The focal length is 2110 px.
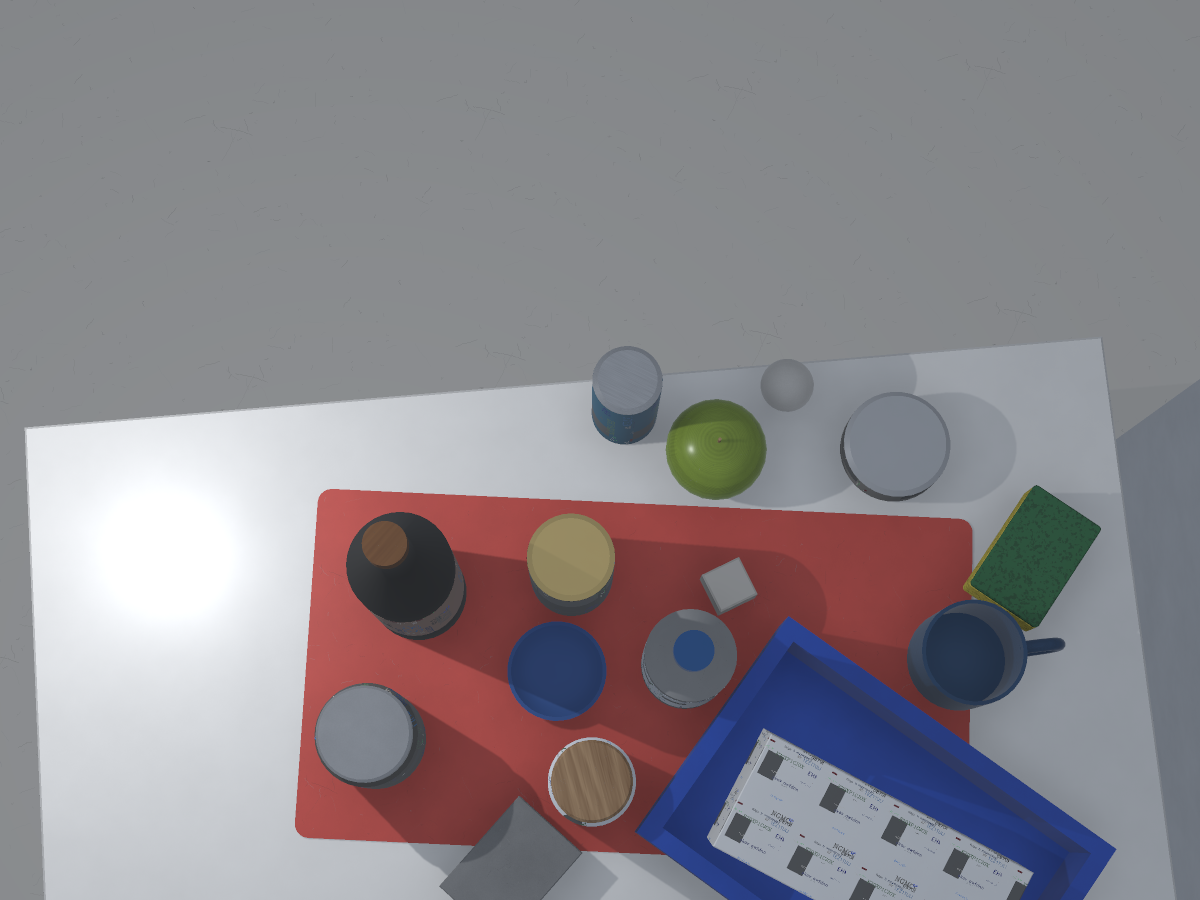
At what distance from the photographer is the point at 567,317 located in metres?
2.68

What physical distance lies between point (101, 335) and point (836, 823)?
1.45 m

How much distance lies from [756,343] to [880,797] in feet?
3.91

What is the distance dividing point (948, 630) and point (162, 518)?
63.7cm

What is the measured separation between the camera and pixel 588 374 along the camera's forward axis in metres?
2.67

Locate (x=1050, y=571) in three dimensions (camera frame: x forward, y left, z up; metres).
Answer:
(1.653, -0.354, -0.095)

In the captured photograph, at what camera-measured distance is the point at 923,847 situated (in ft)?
5.10

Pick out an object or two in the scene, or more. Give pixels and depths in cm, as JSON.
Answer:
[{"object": "box", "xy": [850, 836], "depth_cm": 155.2}, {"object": "bottle", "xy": [406, 575], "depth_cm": 145.2}]

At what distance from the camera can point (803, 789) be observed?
61.13 inches

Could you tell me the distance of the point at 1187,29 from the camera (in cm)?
275.8

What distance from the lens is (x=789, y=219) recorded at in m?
2.71

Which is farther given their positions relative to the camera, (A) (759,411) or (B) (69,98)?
(B) (69,98)

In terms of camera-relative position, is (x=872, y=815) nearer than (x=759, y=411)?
Yes

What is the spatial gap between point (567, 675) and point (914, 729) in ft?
0.91

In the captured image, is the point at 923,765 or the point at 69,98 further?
the point at 69,98

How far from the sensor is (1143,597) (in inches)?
89.49

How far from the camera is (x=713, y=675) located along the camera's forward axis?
5.118 ft

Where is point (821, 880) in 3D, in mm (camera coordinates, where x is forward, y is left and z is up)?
(1550, -163, -317)
